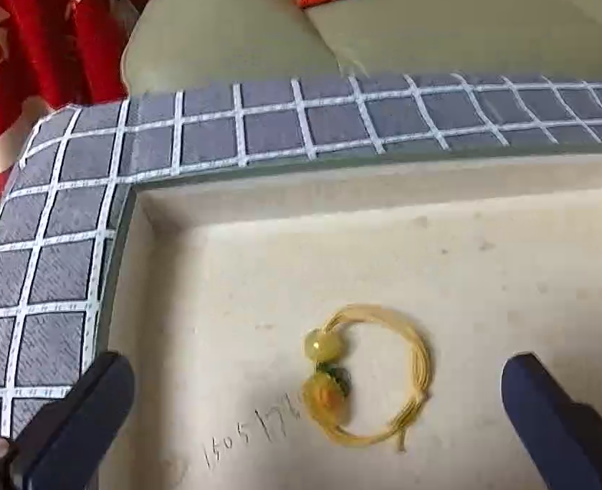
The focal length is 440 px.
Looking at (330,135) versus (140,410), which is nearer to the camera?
(140,410)

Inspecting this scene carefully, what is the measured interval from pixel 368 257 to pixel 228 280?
0.063 metres

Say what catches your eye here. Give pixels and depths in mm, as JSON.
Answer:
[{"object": "shallow cream tray", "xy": [384, 195], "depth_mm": 205}]

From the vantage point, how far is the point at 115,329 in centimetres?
15.2

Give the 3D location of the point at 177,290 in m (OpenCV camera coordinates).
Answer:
(-0.055, 0.021, 0.190)

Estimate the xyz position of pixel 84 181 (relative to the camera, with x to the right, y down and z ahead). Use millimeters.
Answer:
(-129, -36, 239)

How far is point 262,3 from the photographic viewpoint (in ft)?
1.787

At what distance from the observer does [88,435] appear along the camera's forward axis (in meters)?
0.082

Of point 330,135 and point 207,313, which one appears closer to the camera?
point 207,313

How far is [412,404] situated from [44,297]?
173mm

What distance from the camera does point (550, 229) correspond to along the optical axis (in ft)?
0.657

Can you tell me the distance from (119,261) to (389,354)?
112mm

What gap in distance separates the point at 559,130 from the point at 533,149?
0.283ft

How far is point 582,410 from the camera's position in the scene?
0.076 m

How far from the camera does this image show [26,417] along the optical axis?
6.02 inches

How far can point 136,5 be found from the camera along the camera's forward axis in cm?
88.2

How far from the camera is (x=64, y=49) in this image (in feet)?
1.858
